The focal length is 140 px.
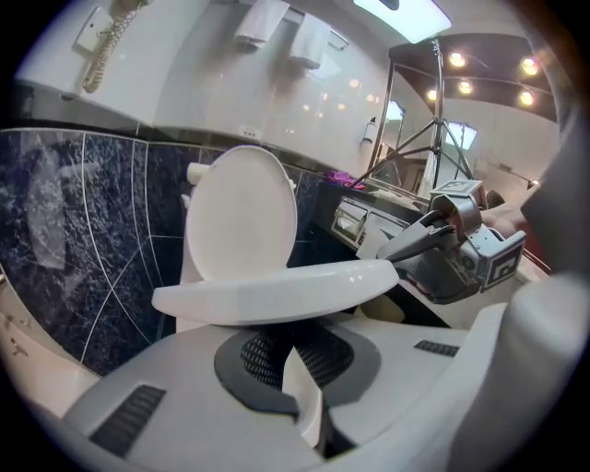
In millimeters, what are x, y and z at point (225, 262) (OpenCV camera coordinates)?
(-218, 91, 418)

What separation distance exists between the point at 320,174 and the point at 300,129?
0.820ft

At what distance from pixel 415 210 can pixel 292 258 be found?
2.309 feet

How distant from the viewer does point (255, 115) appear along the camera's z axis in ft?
1.524

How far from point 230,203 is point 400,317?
96.7cm

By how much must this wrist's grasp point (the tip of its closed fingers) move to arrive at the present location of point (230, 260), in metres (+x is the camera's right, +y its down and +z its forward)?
(-0.212, 0.032, 0.314)

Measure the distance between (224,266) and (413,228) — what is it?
1.569 feet

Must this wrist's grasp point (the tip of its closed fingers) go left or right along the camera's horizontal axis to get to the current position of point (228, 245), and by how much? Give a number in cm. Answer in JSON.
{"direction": "left", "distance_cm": 21.2}

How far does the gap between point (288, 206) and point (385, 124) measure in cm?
95.5

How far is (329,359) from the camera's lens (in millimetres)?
68

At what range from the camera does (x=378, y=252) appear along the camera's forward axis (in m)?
0.176

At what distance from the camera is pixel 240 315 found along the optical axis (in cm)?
7.0

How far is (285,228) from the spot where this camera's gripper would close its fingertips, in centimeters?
38.9

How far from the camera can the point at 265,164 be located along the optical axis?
409 mm

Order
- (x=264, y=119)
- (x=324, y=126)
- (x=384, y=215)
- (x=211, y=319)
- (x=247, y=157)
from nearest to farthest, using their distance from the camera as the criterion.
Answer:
(x=211, y=319), (x=247, y=157), (x=384, y=215), (x=264, y=119), (x=324, y=126)

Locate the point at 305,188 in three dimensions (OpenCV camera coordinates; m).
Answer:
(0.064, -0.241, 0.714)

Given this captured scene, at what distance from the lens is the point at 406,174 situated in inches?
30.26

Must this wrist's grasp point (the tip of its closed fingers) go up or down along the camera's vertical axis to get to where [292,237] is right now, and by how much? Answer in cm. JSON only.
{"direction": "up", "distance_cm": 4.1}

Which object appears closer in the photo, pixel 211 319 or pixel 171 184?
pixel 211 319

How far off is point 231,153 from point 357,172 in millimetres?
755

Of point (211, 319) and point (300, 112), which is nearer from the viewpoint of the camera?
point (211, 319)

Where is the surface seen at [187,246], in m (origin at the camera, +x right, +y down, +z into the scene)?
(-0.319, 0.038, 0.362)

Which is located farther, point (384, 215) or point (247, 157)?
point (384, 215)

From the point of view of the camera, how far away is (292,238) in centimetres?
50.9

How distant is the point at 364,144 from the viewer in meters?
0.725

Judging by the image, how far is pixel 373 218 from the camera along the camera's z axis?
461 mm

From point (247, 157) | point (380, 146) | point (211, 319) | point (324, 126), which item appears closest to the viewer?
point (211, 319)
